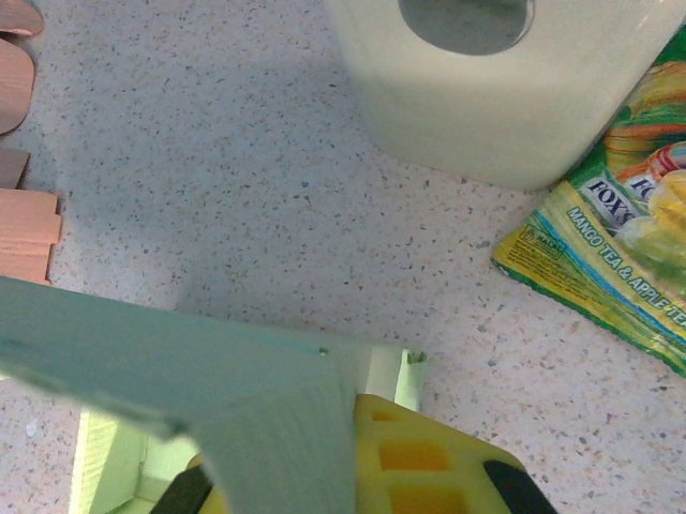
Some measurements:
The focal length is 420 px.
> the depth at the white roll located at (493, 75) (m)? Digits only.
0.148
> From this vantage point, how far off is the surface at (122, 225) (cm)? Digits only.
27.3
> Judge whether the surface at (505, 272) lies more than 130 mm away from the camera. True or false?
true
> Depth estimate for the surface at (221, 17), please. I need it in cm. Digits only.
30.3
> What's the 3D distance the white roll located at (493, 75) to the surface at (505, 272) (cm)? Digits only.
10.2
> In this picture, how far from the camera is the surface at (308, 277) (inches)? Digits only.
9.4
